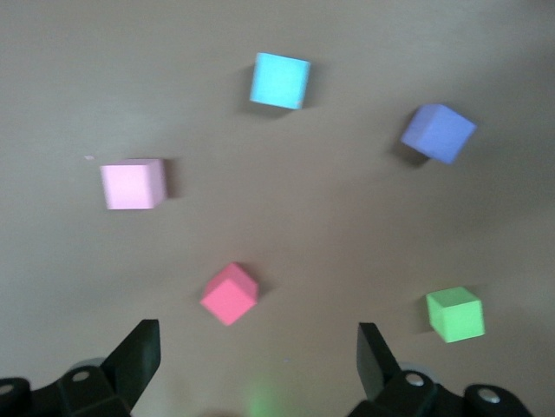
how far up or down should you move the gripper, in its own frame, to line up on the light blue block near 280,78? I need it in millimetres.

207 mm up

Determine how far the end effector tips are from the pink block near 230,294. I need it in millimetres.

360 mm

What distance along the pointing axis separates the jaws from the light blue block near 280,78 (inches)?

11.0 in

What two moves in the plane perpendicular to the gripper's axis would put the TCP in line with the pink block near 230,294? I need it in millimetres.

66 mm left and 94 mm down

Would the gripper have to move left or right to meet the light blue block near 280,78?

right

